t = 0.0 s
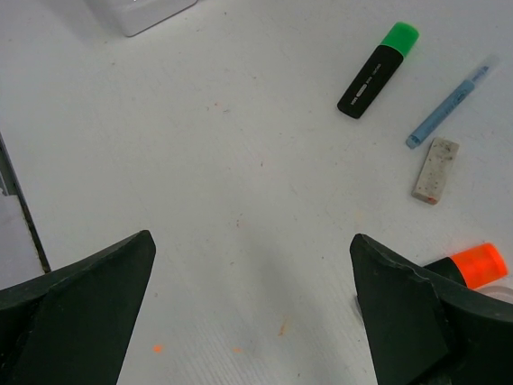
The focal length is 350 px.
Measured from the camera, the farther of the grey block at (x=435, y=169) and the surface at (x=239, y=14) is the surface at (x=239, y=14).
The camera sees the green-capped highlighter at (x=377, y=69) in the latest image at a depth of 32 cm.
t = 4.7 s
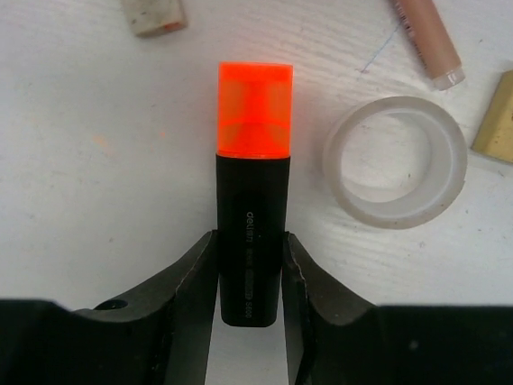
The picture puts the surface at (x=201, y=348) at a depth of 10 cm.
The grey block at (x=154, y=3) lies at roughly 13 cm from the camera.
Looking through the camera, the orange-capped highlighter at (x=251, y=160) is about 12 cm away.
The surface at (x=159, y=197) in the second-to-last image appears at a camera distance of 31 cm.
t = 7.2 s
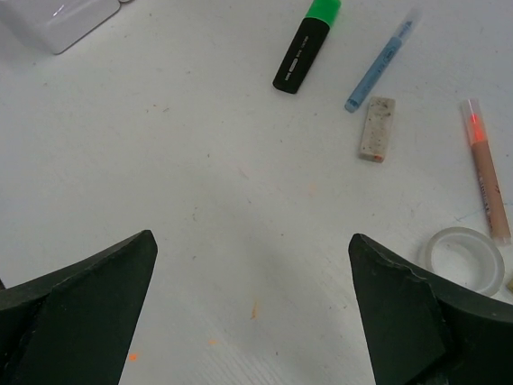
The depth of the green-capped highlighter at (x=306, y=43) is 32 cm.
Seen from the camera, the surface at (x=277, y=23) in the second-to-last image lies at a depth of 14 cm.
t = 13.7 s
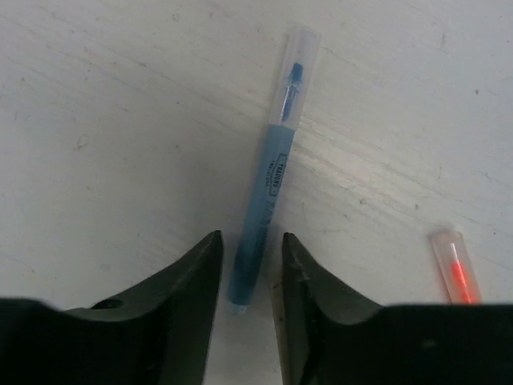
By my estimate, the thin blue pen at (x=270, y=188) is 14 cm from the camera.
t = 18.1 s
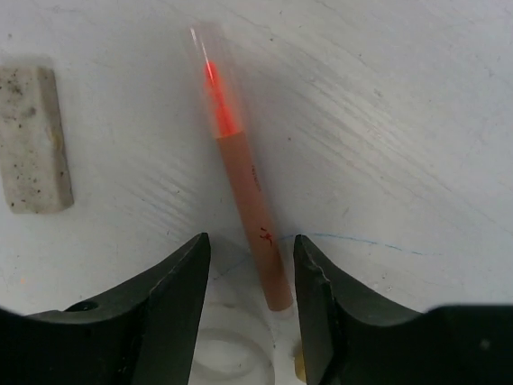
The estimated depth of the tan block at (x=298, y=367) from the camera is 16 cm.
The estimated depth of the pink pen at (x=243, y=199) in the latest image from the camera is 14 cm.
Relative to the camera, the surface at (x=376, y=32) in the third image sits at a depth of 33 cm.
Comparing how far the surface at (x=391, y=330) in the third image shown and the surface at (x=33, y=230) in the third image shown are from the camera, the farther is the surface at (x=33, y=230) in the third image shown.
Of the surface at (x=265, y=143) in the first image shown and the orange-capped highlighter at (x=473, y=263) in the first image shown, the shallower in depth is the orange-capped highlighter at (x=473, y=263) in the first image shown.
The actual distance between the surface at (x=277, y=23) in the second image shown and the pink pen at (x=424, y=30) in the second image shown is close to 5 cm.
